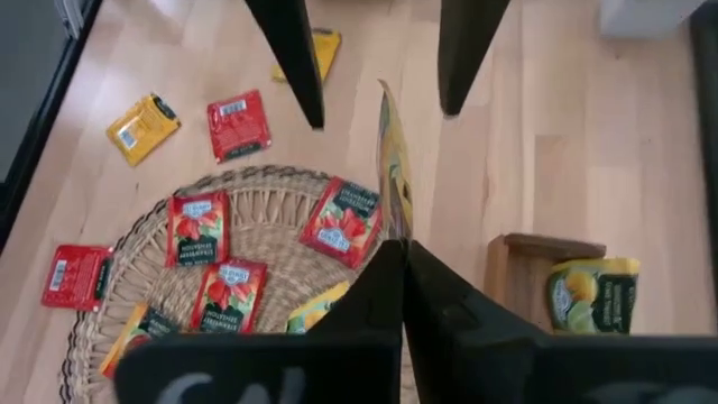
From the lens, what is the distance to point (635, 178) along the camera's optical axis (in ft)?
1.132

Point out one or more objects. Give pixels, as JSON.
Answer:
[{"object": "yellow tea sachet", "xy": [390, 157]}]

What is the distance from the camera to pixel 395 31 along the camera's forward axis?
1.389 ft

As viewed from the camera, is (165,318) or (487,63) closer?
(165,318)

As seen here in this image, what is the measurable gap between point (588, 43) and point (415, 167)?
233mm

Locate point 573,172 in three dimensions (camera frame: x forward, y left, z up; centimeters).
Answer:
(35.5, -21.3, 2.8)

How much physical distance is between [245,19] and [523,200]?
1.287 feet

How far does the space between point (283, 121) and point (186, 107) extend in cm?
12.4

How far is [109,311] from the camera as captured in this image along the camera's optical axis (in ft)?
1.216

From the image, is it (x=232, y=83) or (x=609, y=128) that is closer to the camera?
(x=609, y=128)

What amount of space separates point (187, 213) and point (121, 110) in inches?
6.97

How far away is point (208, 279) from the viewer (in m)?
0.361

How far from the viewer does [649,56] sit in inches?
14.81

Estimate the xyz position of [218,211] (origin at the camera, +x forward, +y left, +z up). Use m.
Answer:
(0.379, 0.144, -0.011)

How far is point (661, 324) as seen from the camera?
30.9cm

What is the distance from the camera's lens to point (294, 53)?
10.4cm

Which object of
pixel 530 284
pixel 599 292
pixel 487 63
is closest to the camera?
pixel 599 292

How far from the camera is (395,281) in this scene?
0.260ft
